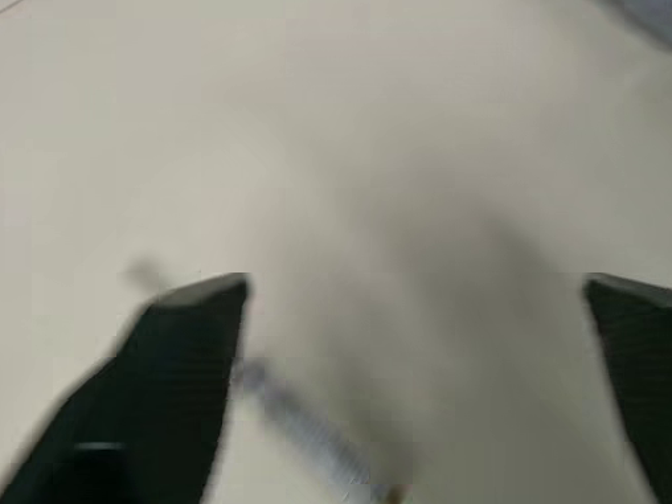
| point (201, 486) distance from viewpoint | 3.1 inches |
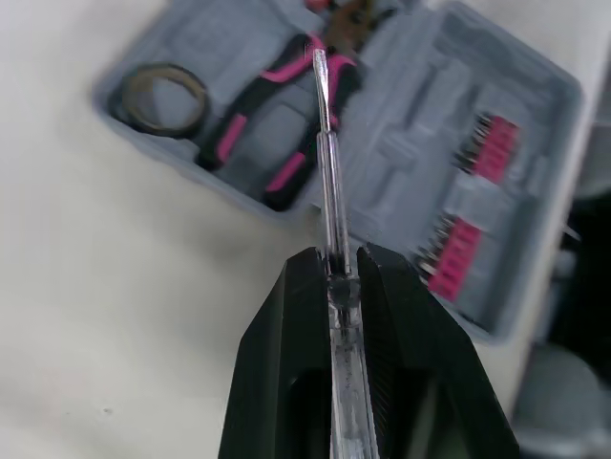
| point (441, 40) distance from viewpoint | 10.0 inches |
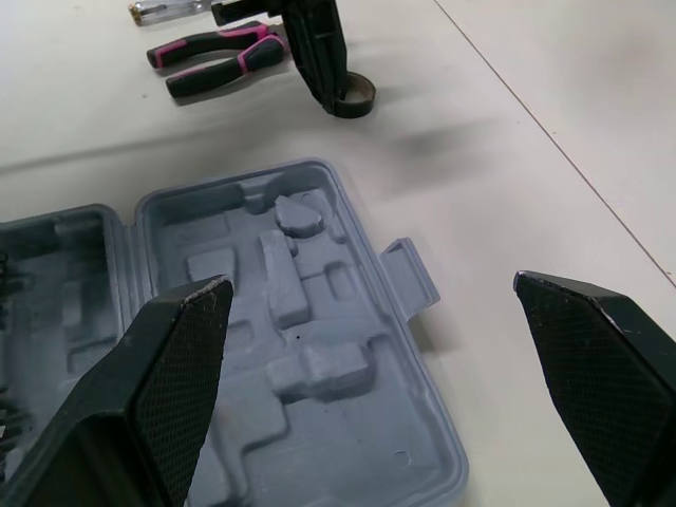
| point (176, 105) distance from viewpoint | 12.0 inches |
